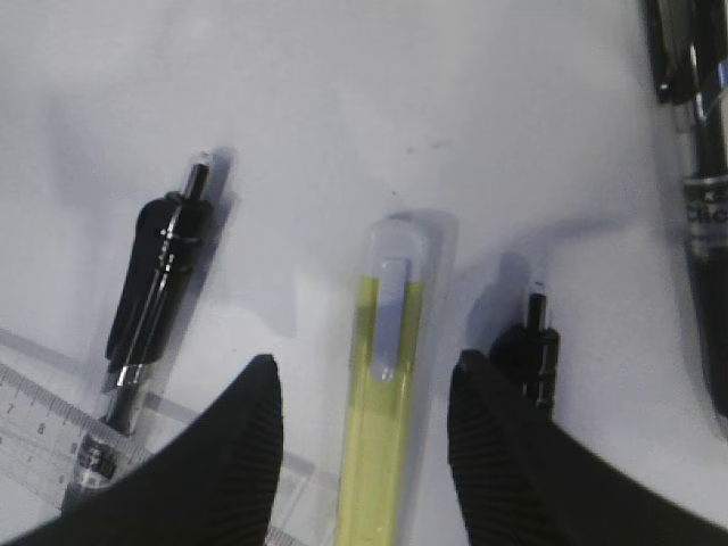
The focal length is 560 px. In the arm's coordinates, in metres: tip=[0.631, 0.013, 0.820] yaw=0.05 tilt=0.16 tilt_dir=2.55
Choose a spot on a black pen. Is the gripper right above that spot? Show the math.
Black pen: pixel (686, 29)
Where the gripper would land: (365, 347)
Gap right in the picture ≈ 0.064 m
Gap up in the picture ≈ 0.069 m
Picture right, in the arm's axes = (cos(yaw), sin(yaw)) = (cos(0.05), sin(0.05)) = (0.999, 0.050)
Picture up, in the arm's axes = (-sin(yaw), cos(yaw)) = (-0.050, 0.999)
Move = gap right * picture right + gap up * picture up = 0.064 * (0.999, 0.050) + 0.069 * (-0.050, 0.999) = (0.060, 0.072) m
New position = tip + move = (0.631, 0.013) + (0.060, 0.072) = (0.691, 0.085) m
Length of the move = sqrt(0.060^2 + 0.072^2) = 0.094 m
Lined up (within 0.02 m)? 0.094 >= 0.02, so no
